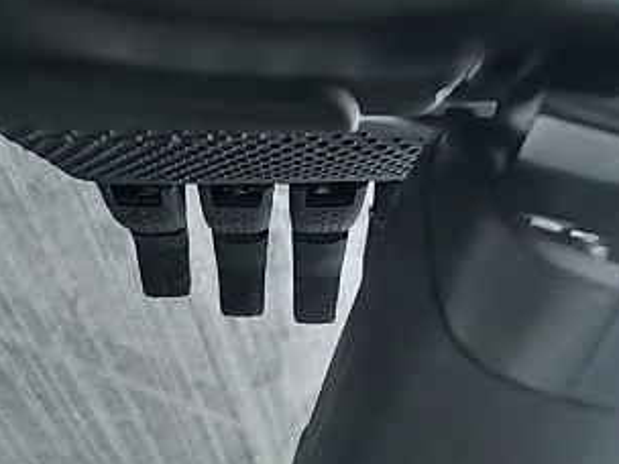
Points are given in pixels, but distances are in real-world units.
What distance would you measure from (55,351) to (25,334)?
0.044m

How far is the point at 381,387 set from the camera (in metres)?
0.063

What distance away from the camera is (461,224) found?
59mm

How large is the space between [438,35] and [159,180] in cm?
6.1

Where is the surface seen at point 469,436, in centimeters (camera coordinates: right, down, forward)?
(1.6, 2.0, 6.0)

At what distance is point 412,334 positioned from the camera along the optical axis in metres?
0.060

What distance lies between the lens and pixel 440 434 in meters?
0.060

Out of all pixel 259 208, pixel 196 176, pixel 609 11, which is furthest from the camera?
pixel 259 208

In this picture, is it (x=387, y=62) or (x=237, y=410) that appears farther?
(x=237, y=410)

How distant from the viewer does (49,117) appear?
63 mm

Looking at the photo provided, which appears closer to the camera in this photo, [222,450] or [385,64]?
[385,64]

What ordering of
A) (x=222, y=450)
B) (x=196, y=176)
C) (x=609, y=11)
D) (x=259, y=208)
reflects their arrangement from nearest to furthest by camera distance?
(x=609, y=11) → (x=196, y=176) → (x=259, y=208) → (x=222, y=450)

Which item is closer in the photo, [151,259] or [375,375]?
[375,375]

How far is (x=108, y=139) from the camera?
8.4 cm

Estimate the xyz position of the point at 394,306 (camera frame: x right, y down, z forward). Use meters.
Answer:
(0.009, 0.008, 0.063)

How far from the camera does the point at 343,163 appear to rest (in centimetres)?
9.0

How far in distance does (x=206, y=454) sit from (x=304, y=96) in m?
0.932

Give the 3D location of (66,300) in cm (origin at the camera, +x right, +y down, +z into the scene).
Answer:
(-27.7, 7.8, 68.7)

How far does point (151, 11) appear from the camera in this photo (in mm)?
51

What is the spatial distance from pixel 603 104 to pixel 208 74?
3.6cm

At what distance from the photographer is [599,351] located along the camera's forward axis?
2.19 inches

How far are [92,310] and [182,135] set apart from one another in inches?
27.25
